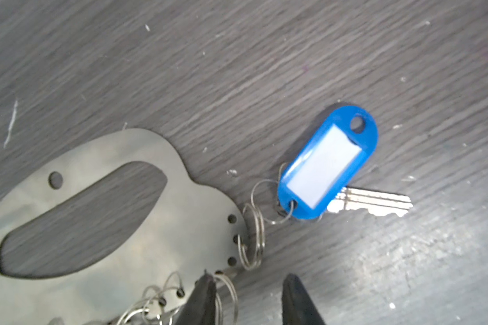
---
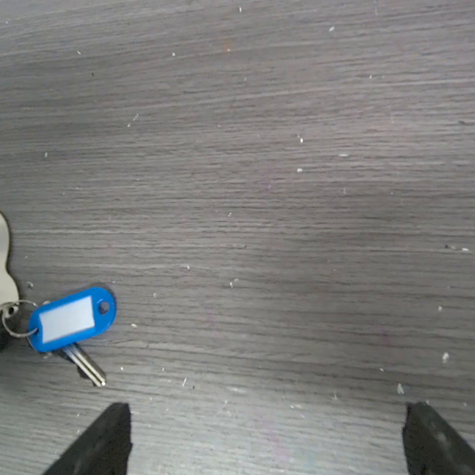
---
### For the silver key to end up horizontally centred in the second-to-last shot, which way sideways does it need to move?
left

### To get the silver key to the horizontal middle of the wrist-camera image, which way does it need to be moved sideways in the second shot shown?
right

